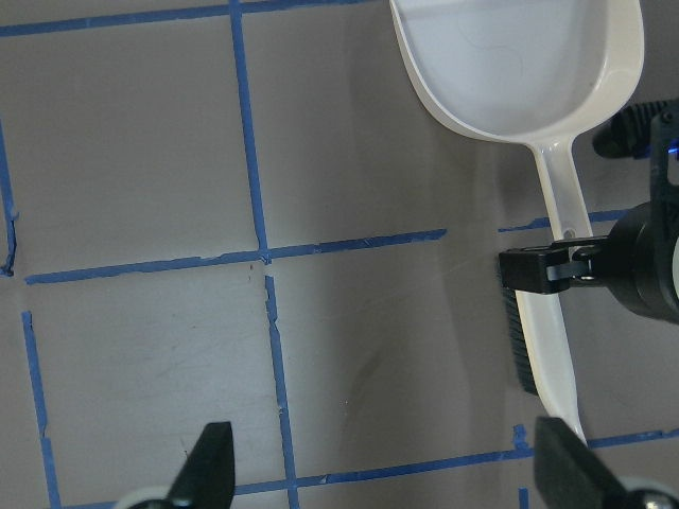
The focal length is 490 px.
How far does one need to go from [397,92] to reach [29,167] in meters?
0.366

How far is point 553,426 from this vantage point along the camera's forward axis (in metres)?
0.136

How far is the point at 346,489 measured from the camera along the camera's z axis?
510mm

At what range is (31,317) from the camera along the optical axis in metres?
0.485

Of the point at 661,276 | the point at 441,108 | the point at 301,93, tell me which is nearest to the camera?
the point at 661,276

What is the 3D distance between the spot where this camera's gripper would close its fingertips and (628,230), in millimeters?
219

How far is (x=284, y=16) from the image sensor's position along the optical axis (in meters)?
0.477

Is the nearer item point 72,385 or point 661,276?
point 661,276

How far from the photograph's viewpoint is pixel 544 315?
45.3cm

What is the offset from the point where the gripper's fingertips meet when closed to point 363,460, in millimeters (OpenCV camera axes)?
(9, 154, 349)

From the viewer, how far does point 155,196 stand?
48.3 cm

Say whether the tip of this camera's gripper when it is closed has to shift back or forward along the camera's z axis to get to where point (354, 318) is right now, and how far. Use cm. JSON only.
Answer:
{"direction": "forward", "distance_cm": 33.9}

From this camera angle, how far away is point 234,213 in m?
0.488

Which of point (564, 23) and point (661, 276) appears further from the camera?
point (564, 23)

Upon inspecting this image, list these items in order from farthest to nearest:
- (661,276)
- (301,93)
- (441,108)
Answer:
(301,93) → (441,108) → (661,276)

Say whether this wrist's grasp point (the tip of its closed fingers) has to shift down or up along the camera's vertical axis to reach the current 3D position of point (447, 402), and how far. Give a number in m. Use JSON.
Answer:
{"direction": "down", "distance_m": 0.094}

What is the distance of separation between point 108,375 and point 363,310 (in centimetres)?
26.3

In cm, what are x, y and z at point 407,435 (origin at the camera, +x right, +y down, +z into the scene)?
(6.8, 18.5, 50.9)

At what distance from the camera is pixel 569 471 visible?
0.403ft

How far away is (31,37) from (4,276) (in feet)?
0.760

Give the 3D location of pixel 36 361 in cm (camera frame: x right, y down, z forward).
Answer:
(-30.4, 10.4, 48.8)

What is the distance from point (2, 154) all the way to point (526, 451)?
60.5cm

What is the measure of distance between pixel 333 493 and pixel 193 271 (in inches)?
10.63

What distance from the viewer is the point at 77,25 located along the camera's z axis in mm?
469

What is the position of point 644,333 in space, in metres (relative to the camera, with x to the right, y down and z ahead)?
(0.316, 0.081, 0.514)

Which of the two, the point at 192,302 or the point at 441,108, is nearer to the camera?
the point at 441,108

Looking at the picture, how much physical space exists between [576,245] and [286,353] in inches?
11.34
